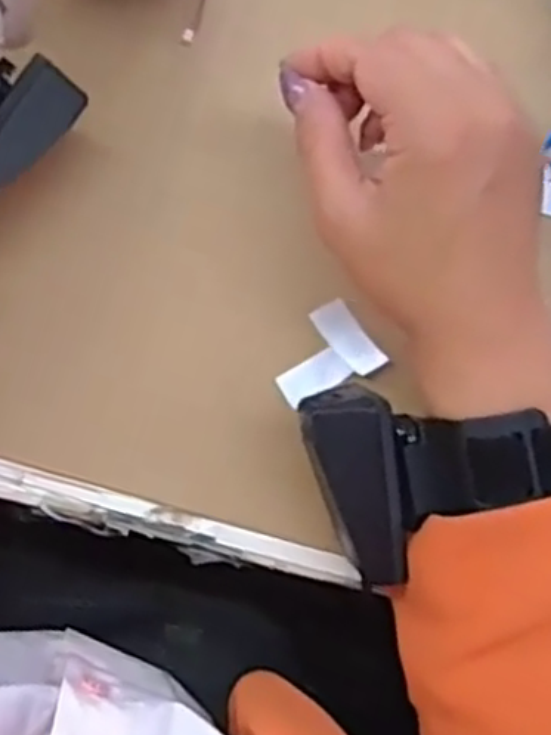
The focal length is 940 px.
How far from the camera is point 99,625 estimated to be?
1.395 feet

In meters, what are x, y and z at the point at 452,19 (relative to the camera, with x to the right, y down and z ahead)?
(0.079, -0.157, 0.425)

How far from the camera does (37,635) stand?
396mm

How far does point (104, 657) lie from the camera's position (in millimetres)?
401

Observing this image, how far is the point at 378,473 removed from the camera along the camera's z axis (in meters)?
0.344

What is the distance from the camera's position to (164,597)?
47.1 centimetres

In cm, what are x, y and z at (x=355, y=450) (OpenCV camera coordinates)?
(2.7, 2.9, 34.4)

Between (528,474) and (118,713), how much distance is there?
0.515 feet

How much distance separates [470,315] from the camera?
12.73 inches

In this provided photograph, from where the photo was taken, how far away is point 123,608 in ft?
1.470

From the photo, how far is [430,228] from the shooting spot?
31.7 centimetres

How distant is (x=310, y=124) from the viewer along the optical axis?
33.6cm

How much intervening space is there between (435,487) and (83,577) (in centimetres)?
20.0

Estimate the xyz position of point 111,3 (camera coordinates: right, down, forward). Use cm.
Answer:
(-7.3, -16.2, 40.3)
